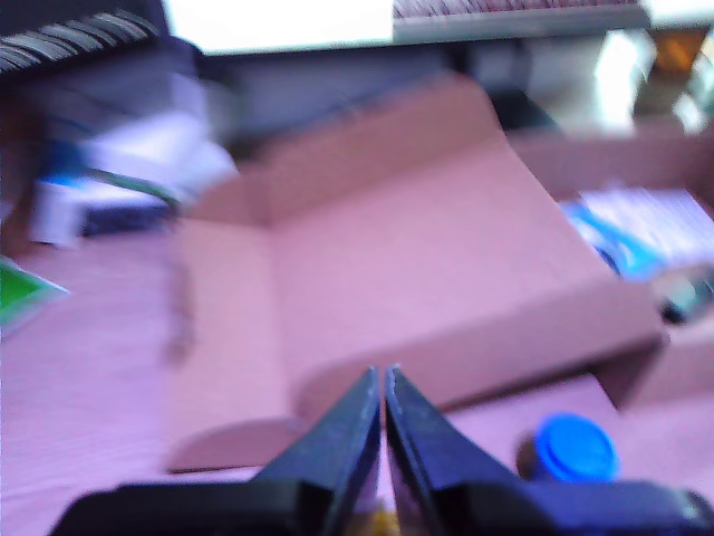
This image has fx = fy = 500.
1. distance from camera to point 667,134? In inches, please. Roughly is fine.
17 in.
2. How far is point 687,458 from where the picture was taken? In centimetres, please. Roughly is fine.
28 cm.
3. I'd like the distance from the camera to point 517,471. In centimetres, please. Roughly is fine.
27 cm.
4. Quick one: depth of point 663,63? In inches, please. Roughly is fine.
21 in.
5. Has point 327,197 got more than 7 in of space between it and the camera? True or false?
True.
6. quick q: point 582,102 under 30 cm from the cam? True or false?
False.
